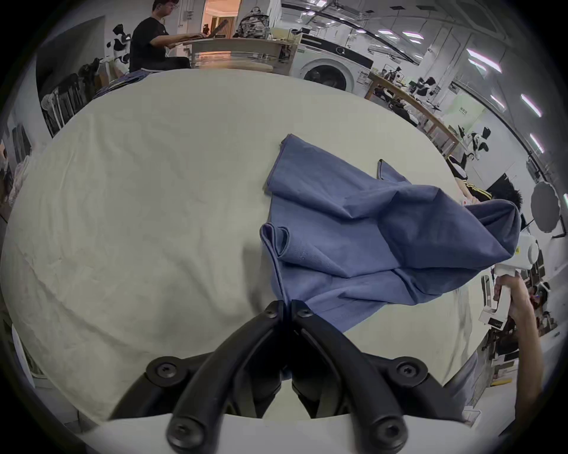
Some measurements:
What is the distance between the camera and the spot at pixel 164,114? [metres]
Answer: 0.251 m
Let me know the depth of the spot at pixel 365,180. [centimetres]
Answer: 26.3 cm
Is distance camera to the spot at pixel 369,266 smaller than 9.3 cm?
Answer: no
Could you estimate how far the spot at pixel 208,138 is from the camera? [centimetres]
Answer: 23.8 cm
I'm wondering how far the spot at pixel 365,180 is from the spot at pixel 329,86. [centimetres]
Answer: 73.7 cm
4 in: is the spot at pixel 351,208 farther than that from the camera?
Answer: yes
